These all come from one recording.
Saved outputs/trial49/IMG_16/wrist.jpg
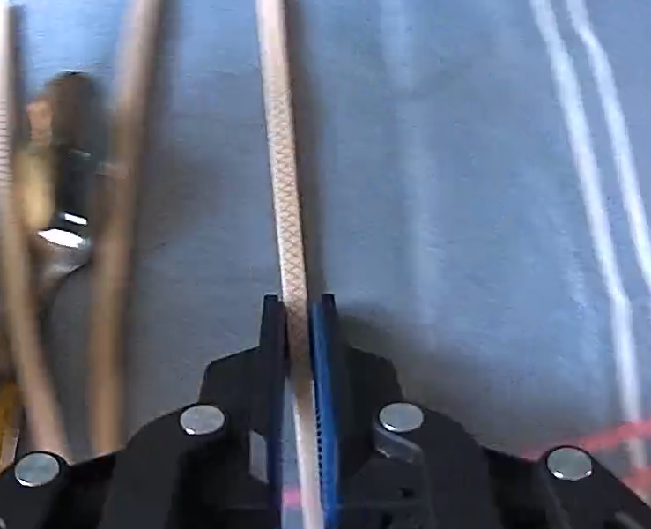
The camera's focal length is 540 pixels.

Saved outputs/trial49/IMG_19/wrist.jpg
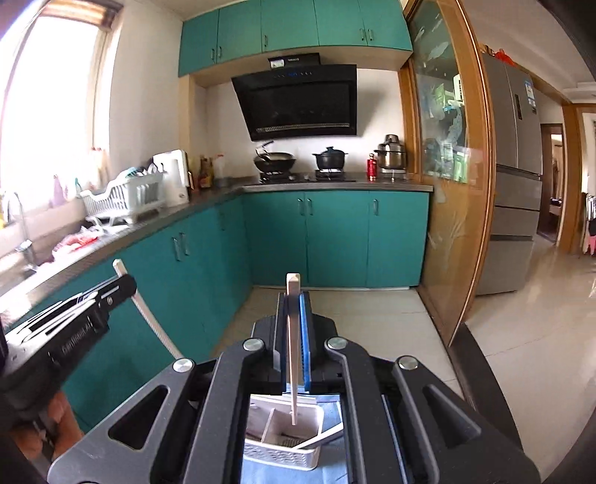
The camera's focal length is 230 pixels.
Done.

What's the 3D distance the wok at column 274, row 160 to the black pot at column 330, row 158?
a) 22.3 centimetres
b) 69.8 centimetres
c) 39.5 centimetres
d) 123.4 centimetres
c
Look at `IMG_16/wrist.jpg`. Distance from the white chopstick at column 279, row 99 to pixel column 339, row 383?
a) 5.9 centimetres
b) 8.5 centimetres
b
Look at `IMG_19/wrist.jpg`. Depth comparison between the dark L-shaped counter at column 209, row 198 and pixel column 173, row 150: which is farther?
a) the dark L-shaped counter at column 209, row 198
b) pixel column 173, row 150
b
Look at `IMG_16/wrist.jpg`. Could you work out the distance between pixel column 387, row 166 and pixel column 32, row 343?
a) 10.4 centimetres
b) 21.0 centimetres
a
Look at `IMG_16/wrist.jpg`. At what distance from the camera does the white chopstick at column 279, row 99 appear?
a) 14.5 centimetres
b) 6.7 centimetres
a
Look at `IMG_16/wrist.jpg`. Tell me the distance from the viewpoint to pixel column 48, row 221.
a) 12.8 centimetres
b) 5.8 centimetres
a
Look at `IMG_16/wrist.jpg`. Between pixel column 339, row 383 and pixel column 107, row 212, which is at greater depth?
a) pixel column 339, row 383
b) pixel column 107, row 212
b
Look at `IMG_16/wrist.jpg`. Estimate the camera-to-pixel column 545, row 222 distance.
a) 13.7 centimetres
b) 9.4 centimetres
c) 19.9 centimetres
a
